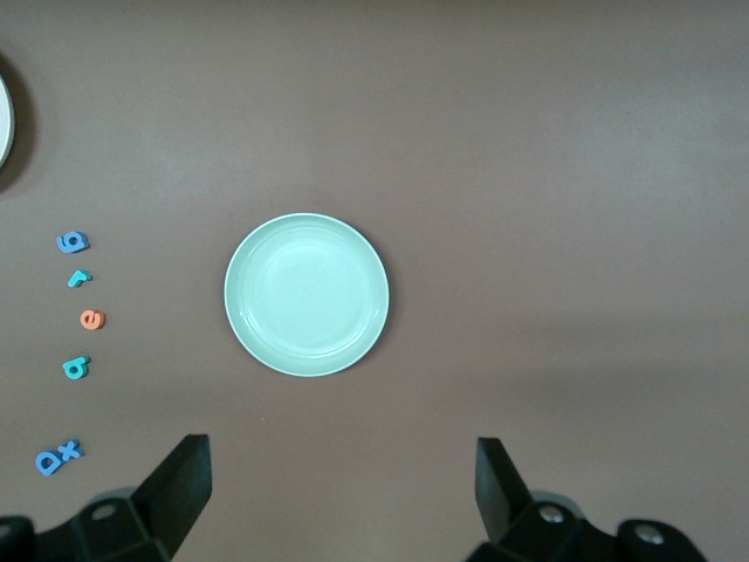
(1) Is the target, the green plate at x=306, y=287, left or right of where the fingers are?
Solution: Left
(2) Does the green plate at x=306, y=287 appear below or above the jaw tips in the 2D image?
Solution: Above
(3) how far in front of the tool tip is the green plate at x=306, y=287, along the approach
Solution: 16 in
